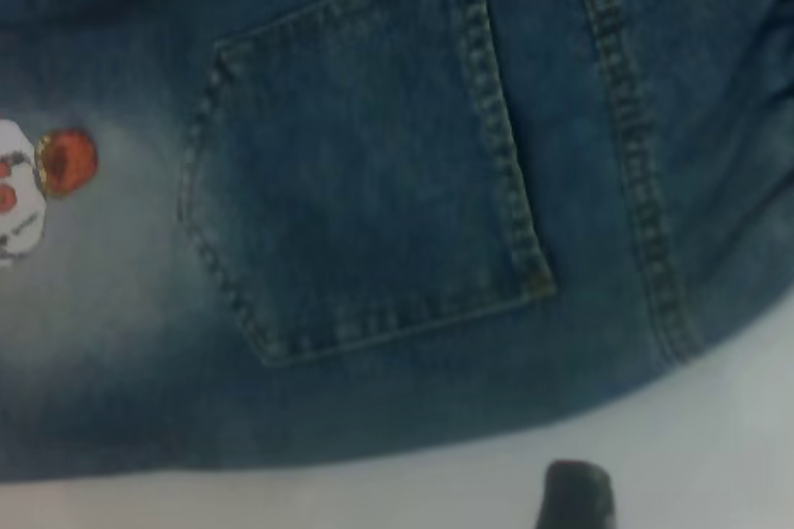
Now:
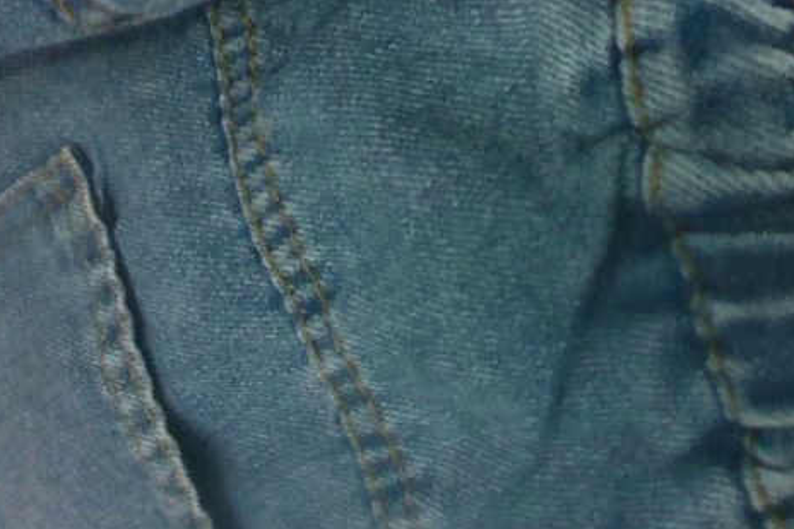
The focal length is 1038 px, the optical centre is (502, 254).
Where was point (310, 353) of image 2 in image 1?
[601, 54]
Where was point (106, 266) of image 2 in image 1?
[482, 4]
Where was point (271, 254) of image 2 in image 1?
[592, 0]
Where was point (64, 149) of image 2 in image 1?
out of view
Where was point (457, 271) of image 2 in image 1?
[697, 10]
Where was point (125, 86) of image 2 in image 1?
out of view
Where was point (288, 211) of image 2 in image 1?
out of view
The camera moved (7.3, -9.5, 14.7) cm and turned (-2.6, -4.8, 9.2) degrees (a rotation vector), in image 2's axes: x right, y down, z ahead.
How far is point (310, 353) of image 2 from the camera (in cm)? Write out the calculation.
In image 1: (601, 54)
Lens distortion: small
Corrected for the turn = (601, 54) rotated by (2.6, 4.8, -9.2) degrees = (653, -18)
Disparity in y = -18 − 353 = -371 px
Pixels from centre = -18 − 254 = -272 px
Depth = (focal length × move down − pixels from centre × move ahead) / disparity = (1038 × (-9.5) − (-272) × 14.7) / (-371) = (-9861 − (-3998.4)) / (-371) = -5862.6 / (-371) = 15.8 cm
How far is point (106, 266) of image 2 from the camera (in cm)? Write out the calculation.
In image 1: (482, 4)
Lens distortion: small
Corrected for the turn = (482, 4) rotated by (2.6, 4.8, -9.2) degrees = (525, -47)
Disparity in x = 525 − 106 = 419 px
Pixels from centre = 525 − 502 = 23 px
Depth = (focal length × move right − pixels from centre × move ahead) / disparity = (1038 × 7.3 − 23 × 14.7) / 419 = (7577.4 − 338.1) / 419 = 7239.3 / 419 = 17.3 cm
